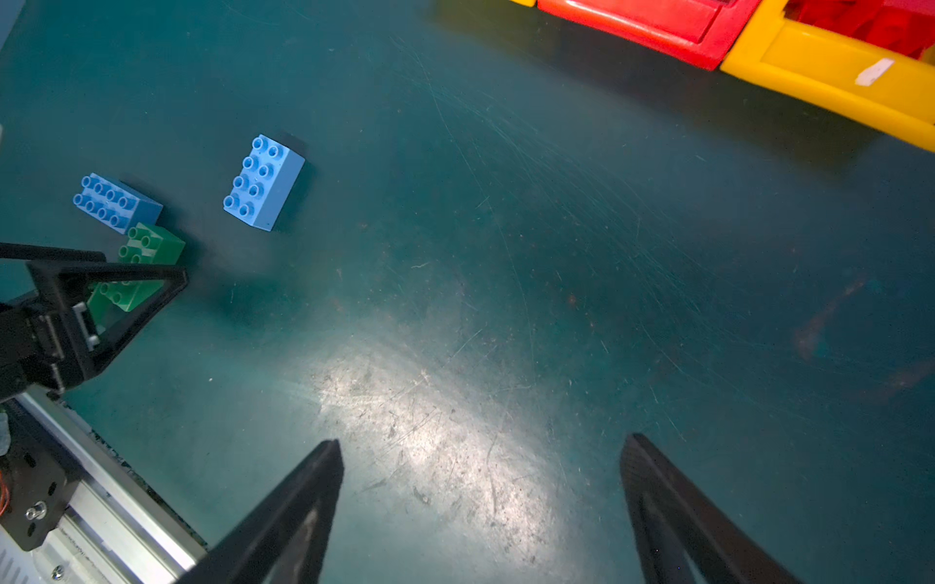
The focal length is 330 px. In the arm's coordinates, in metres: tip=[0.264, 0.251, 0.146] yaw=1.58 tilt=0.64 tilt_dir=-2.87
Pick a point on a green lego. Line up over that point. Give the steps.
Green lego: at (154, 246)
Spot straight below the gripper: (502, 381)
Gap right in the image ≈ -0.280 m
Gap up in the image ≈ 0.095 m
Image right, in the arm's axes = (cos(yaw), sin(yaw)) = (cos(1.58), sin(1.58)) = (-0.009, 1.000)
Image up, in the arm's axes = (-sin(yaw), cos(yaw)) = (-1.000, -0.009)
Move = gap right · image right + gap up · image up = -0.280 · (-0.009, 1.000) + 0.095 · (-1.000, -0.009) = (-0.092, -0.281) m
New position = tip + move = (0.264, 0.251) + (-0.092, -0.281) = (0.172, -0.030) m
Distance to move = √((-0.092)² + (-0.281)²) = 0.296 m
Already lined up (within 0.02 m)? 0.296 ≥ 0.02, so no
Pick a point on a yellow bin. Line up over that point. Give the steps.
Yellow bin: at (823, 67)
Spot straight below the gripper: (502, 381)
Gap right in the image ≈ 0.177 m
Gap up in the image ≈ 0.161 m
Image right, in the arm's axes = (cos(yaw), sin(yaw)) = (cos(1.58), sin(1.58)) = (-0.009, 1.000)
Image up, in the arm's axes = (-sin(yaw), cos(yaw)) = (-1.000, -0.009)
Move = gap right · image right + gap up · image up = 0.177 · (-0.009, 1.000) + 0.161 · (-1.000, -0.009) = (-0.163, 0.176) m
New position = tip + move = (0.264, 0.251) + (-0.163, 0.176) = (0.101, 0.427) m
Distance to move = √((-0.163)² + 0.176²) = 0.240 m
Already lined up (within 0.02 m)? 0.240 ≥ 0.02, so no
